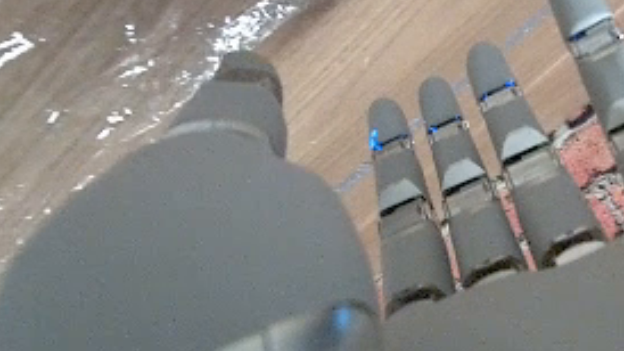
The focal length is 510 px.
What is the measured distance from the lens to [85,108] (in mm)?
252

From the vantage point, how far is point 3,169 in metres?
0.261

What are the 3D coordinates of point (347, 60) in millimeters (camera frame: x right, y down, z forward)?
(24, -64, 310)

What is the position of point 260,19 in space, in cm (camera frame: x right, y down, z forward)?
(-2.1, -6.8, 25.2)

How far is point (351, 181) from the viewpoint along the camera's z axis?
0.452 metres

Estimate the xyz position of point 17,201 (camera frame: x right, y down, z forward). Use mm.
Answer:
(-132, 11, 283)

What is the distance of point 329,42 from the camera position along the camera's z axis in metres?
0.287

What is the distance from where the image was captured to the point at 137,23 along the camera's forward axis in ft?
0.745

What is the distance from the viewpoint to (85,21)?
0.711 feet

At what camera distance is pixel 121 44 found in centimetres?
23.2

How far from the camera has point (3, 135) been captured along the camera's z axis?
246 mm

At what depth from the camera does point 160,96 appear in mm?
266
